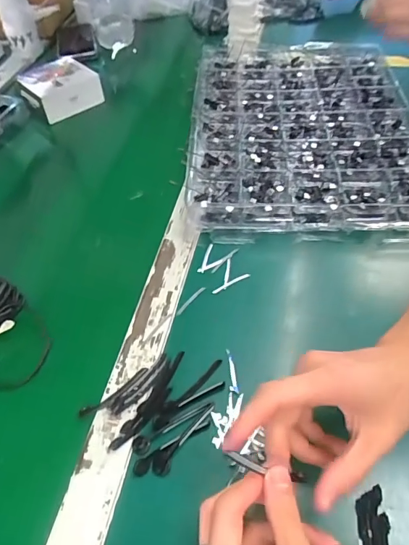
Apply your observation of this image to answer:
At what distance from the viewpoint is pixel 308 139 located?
59.3 centimetres

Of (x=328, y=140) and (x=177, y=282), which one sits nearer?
(x=177, y=282)

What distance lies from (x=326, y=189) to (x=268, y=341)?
21.0 centimetres

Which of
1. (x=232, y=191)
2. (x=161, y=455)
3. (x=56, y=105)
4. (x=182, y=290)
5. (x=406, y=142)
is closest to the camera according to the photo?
(x=161, y=455)

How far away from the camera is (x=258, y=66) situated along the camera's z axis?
74.5 cm

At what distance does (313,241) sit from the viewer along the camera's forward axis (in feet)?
1.63

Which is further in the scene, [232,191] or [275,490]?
[232,191]

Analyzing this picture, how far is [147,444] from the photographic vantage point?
13.40 inches

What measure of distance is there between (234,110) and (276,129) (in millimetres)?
81

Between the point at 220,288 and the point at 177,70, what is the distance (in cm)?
69.6

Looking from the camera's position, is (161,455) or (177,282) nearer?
(161,455)

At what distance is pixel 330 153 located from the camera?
569mm

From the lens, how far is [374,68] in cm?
72.5

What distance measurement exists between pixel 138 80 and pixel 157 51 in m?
0.07

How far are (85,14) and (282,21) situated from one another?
0.42 metres

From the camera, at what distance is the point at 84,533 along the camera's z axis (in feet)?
0.98

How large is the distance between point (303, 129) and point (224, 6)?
45.0cm

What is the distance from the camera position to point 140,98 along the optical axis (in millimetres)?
1003

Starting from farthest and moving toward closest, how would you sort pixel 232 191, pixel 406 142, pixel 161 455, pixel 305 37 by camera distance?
pixel 305 37 → pixel 406 142 → pixel 232 191 → pixel 161 455

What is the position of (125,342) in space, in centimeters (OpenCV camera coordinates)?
(-7.8, 6.9, 41.4)

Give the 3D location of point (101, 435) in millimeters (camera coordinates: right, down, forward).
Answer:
(-88, 140, 351)

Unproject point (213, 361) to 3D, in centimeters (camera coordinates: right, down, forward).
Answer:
(0.9, 8.5, 39.9)

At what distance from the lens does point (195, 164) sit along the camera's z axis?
547 mm
